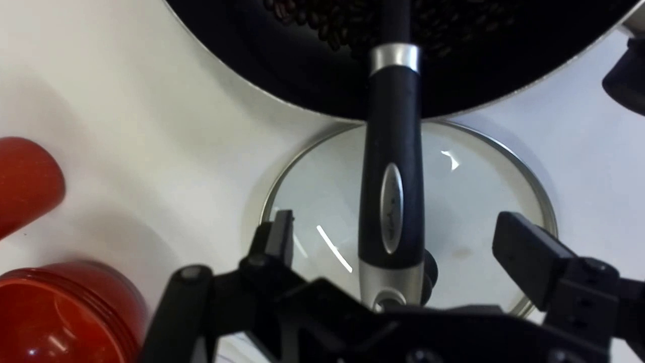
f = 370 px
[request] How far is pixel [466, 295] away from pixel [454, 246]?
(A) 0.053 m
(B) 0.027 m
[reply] (A)
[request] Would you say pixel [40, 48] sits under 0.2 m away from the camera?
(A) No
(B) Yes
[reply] (A)
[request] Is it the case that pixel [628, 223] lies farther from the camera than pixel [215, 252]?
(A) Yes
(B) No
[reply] (B)
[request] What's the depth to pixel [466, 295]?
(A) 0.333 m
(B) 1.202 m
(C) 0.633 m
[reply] (A)
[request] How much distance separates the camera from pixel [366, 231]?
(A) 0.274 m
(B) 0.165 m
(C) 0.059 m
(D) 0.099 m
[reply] (B)
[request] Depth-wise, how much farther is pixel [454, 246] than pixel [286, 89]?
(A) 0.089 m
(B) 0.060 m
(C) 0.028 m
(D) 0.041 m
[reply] (A)
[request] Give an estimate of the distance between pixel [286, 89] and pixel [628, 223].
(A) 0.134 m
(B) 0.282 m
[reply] (B)
